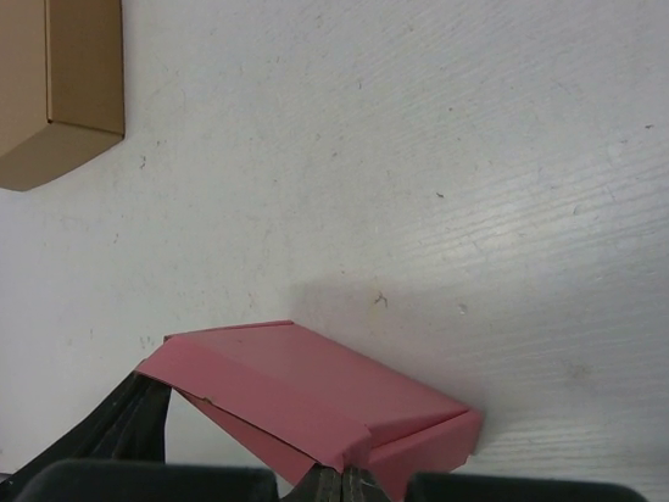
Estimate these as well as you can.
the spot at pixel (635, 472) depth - 17 centimeters
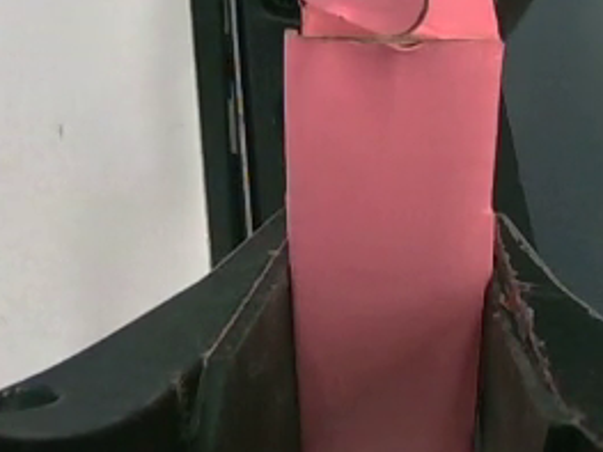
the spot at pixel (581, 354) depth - 9 centimeters
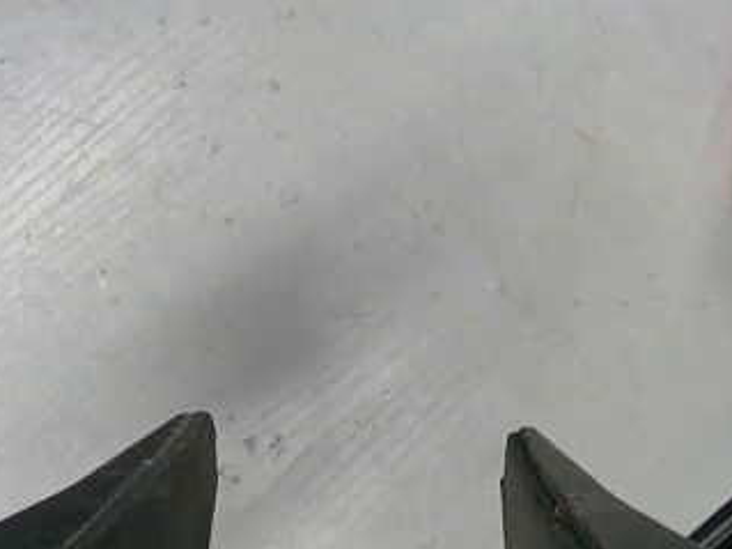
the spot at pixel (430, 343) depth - 27 centimeters
